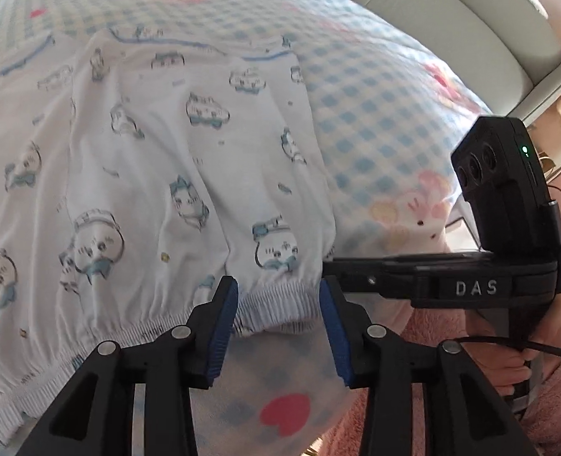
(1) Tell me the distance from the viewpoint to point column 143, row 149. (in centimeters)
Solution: 15.6
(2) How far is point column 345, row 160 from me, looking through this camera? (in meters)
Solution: 0.244
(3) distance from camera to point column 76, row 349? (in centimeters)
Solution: 9.2
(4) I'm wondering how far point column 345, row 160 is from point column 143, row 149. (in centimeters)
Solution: 18.3
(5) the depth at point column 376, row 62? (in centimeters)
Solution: 29.0
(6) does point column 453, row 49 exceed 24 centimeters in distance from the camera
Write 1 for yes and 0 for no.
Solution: 1
